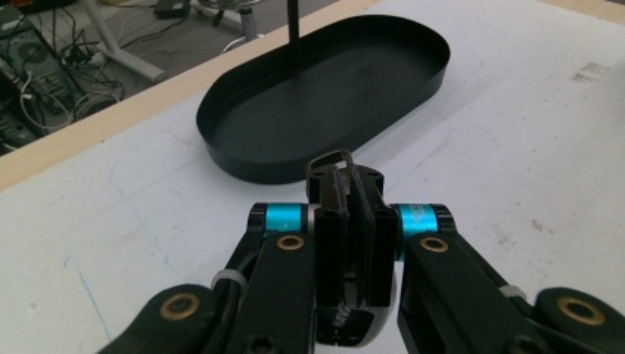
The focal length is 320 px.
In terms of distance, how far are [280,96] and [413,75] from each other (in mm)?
157

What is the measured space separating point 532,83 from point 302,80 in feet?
0.855

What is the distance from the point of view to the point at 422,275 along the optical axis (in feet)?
0.214

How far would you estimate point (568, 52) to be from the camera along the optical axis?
393mm

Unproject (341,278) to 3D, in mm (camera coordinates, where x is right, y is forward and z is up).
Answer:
(7, 82, -26)

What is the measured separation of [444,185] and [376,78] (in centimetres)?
16.0

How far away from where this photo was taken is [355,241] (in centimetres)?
8.7

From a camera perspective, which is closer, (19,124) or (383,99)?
(383,99)

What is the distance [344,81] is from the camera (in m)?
0.370

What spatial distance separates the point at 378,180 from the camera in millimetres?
102

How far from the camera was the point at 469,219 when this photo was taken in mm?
254

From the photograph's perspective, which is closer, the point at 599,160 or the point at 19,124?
the point at 599,160

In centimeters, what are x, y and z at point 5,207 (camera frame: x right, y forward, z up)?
(-27.4, 28.3, -2.7)

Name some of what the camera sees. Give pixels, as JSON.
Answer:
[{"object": "tray", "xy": [242, 158]}]

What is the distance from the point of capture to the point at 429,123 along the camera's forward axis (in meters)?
0.325

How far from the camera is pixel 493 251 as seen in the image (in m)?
0.236

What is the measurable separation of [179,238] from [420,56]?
1.124ft

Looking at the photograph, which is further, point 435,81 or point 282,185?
point 435,81
